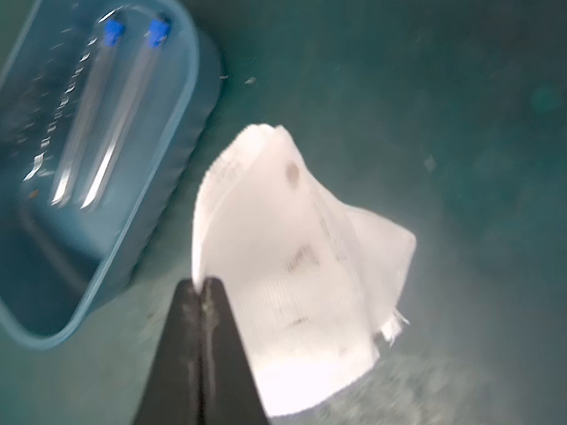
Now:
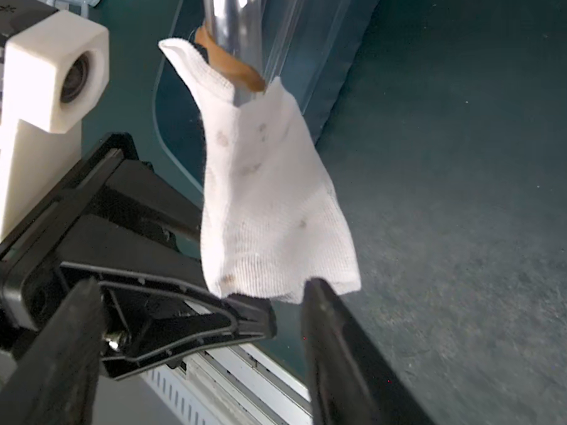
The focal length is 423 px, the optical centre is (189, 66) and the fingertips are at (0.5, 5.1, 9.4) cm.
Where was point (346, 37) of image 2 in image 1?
[177, 142]
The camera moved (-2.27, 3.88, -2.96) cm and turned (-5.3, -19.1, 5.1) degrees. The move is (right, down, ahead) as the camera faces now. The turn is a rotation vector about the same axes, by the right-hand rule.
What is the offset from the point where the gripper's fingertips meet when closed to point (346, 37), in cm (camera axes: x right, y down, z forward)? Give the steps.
Match in image 1: (177, 142)
Lens distortion: small, but non-square pixels can throw off triangulation
Estimated depth ≈ 30.0 cm
Right of the camera ≈ 11.1 cm
Down from the camera ≈ -1.9 cm
From the fingertips = (right, down, depth) - fingertips = (11.1, -1.9, 30.0) - (0.5, 5.1, 9.4) = (10.6, -7.0, 20.6) cm
Between the fingers? no
